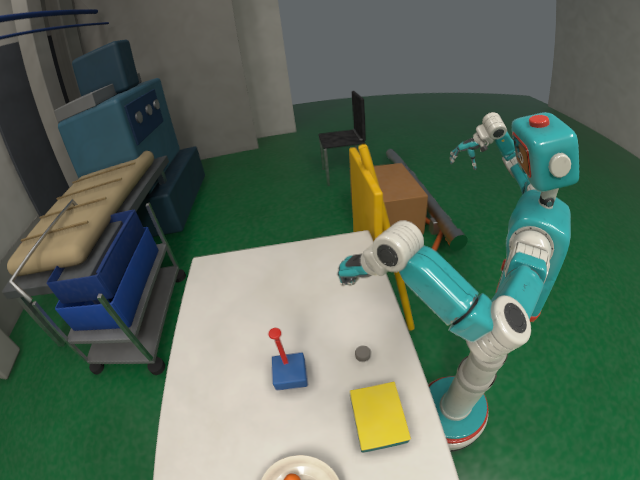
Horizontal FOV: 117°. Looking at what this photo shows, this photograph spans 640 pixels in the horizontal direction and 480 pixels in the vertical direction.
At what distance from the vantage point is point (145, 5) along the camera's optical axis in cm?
290.1

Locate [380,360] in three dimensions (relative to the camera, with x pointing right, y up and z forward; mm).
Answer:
(187, -372, 906)

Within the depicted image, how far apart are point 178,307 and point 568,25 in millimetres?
8715

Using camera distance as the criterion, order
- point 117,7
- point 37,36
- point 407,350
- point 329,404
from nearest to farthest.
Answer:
point 329,404 < point 407,350 < point 37,36 < point 117,7

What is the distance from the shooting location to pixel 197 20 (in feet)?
10.514

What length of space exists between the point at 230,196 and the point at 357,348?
2.841 metres

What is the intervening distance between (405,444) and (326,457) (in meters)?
0.211

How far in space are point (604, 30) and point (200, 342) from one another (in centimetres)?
794.5

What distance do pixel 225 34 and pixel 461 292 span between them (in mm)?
4347

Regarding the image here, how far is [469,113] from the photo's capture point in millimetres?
5193

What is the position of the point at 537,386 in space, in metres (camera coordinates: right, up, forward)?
(1.254, -0.845, 1.364)

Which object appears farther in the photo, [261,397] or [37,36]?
[37,36]

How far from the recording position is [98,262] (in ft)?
5.139

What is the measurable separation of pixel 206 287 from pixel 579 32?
8149 millimetres

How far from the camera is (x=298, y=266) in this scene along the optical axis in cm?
128.0

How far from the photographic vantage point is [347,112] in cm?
554.5

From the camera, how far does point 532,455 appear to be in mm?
1069

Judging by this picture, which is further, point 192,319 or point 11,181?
point 11,181

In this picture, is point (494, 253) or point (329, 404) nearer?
point (329, 404)

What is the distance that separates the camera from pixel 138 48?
3256 mm

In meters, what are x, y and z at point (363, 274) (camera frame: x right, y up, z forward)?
(0.070, -0.056, 0.502)

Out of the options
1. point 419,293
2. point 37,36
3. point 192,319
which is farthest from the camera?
point 37,36

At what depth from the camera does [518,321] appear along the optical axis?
0.374 meters
